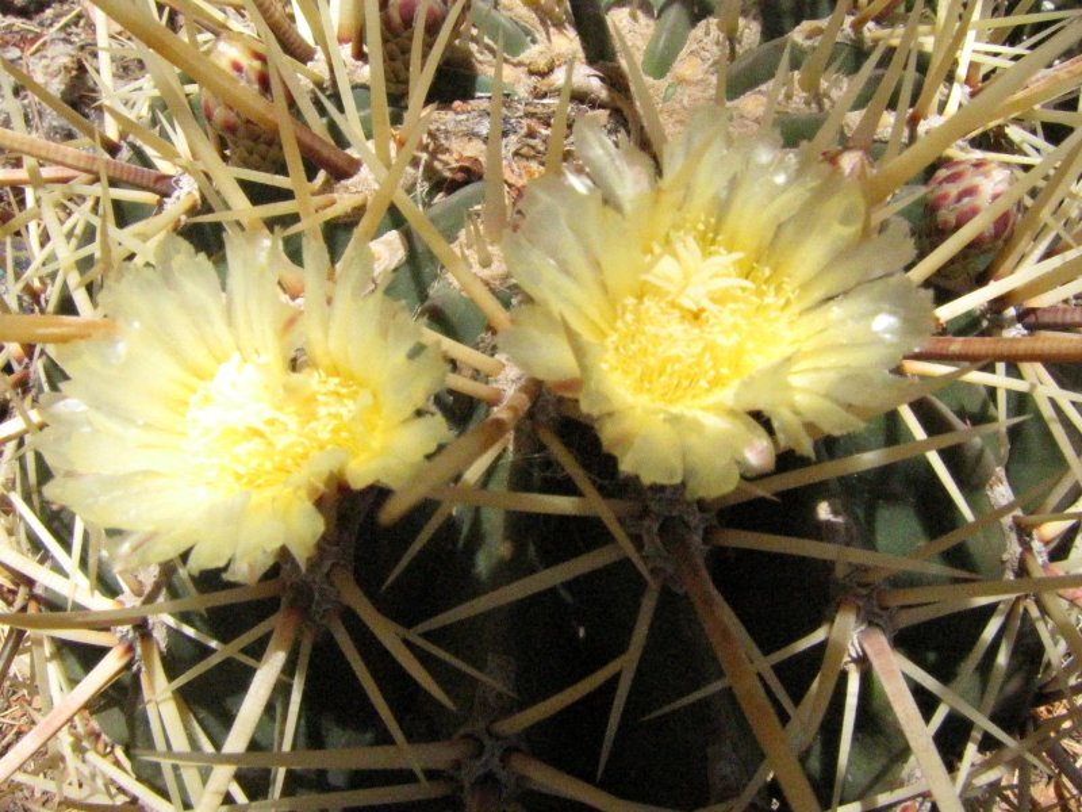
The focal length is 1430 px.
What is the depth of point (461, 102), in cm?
22.5
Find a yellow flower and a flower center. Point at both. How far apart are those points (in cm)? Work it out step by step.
Yellow flower: pixel (712, 299), depth ≈ 17.9 cm
Flower center: pixel (697, 322), depth ≈ 17.6 cm
Offset across the image ≈ 0.4 cm
Depth offset = 17.9 - 17.6 = 0.3 cm
Straight-line distance = √(offset across the image² + depth offset²) = √(0.4² + 0.3²) = 0.5 cm
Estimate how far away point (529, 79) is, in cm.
23.0
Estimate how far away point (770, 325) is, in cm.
17.8
